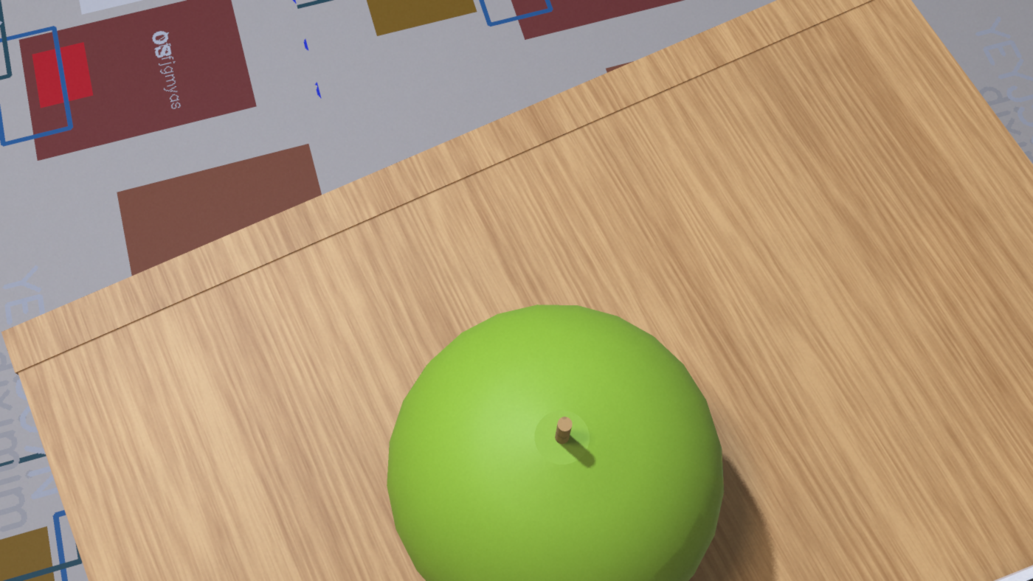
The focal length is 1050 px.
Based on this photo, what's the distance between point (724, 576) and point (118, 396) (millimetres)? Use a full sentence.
The actual distance between point (724, 576) and point (118, 396) is close to 149 mm.
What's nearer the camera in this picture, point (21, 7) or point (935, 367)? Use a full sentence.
From the camera's viewpoint, the closer of point (21, 7) and point (935, 367) is point (935, 367).
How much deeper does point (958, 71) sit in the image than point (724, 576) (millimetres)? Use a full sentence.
Relative to point (724, 576), point (958, 71) is further back by 47 mm.
